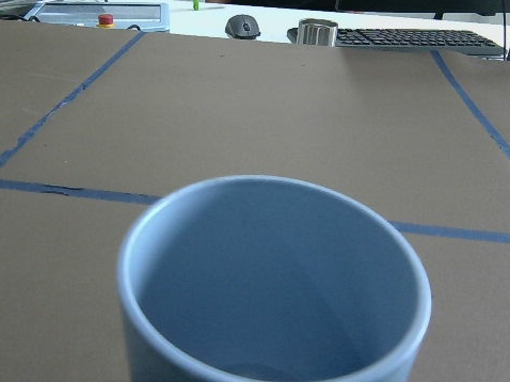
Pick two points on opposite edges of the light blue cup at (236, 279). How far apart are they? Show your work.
Real span: about 7.6 cm
Edges: (118, 279), (427, 279)
Span in the image = 427 - 118 = 309 px
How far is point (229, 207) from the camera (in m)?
0.162
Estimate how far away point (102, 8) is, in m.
1.124
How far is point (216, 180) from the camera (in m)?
0.158
